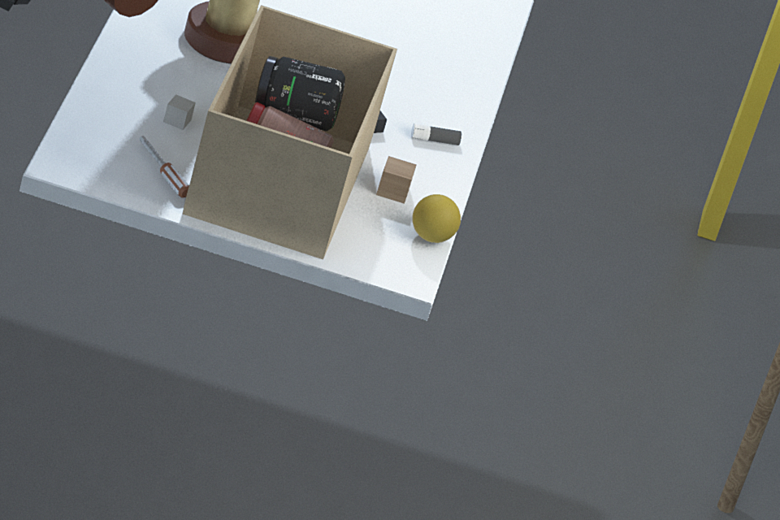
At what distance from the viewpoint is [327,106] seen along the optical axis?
4.694 m

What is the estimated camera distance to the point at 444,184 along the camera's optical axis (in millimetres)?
4871

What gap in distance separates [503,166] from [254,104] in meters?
1.656

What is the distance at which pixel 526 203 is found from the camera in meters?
6.215

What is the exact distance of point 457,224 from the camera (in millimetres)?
4721

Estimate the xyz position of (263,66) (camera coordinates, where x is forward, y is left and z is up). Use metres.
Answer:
(4.712, 0.172, 0.264)

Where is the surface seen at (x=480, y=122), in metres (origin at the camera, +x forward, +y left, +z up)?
(5.026, -0.131, 0.200)

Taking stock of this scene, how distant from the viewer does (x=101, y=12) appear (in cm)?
638.8

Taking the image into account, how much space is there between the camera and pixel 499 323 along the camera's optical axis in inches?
232.09

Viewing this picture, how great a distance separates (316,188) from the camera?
459.5cm

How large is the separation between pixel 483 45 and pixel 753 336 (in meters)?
1.080

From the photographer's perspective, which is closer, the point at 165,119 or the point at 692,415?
the point at 165,119

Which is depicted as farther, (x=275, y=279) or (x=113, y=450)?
(x=275, y=279)

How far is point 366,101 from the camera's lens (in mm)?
4855

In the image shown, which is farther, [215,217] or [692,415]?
[692,415]

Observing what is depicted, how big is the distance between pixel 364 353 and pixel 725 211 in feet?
3.065

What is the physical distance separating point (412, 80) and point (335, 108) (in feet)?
1.247
